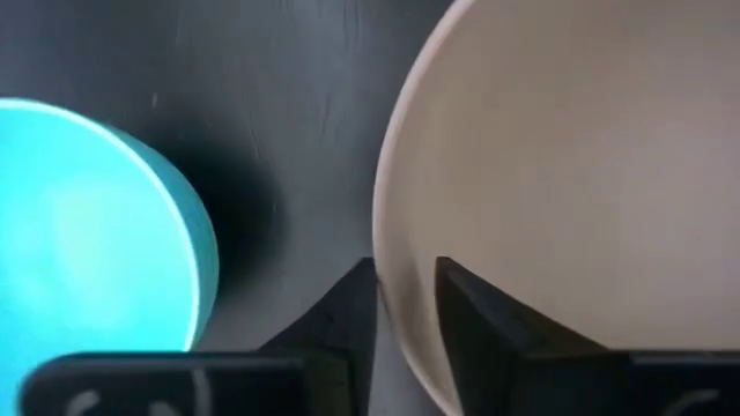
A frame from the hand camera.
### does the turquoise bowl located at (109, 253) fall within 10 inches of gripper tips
Yes.

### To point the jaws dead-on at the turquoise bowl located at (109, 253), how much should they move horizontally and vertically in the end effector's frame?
6.5 inches to the left / 1.6 inches down.

